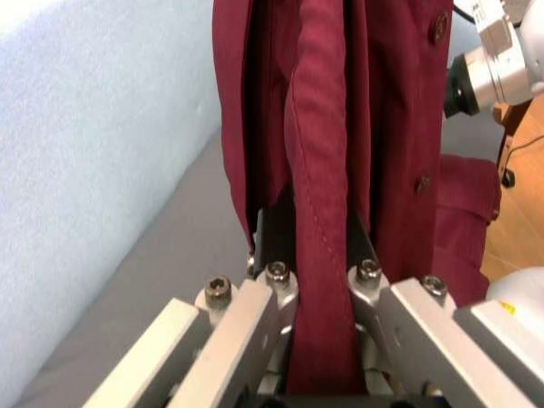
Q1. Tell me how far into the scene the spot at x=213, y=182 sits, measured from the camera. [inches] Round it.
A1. 28 in

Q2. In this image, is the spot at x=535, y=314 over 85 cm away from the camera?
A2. Nope

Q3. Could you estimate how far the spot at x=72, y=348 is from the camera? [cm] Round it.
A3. 55 cm

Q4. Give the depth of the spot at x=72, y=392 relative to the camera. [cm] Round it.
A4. 50 cm

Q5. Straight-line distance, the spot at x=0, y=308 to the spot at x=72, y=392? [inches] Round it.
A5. 6 in

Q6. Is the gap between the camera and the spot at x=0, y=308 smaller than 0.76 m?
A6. Yep

